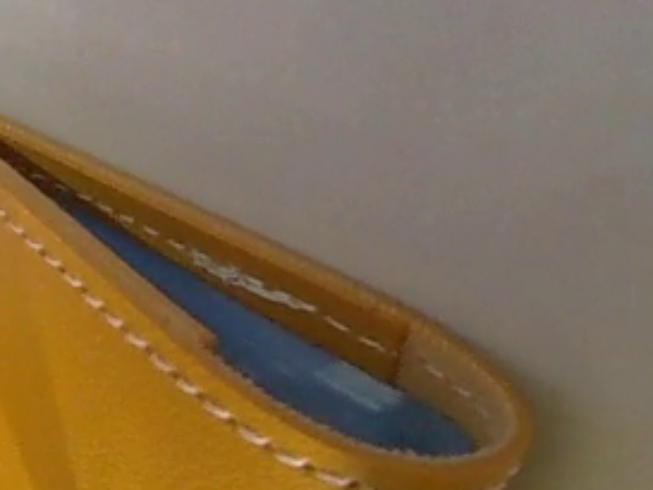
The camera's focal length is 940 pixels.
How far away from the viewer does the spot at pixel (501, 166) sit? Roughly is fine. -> 72 mm.
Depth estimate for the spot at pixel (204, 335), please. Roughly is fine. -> 73 mm.
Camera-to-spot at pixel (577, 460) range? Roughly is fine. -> 76 mm.
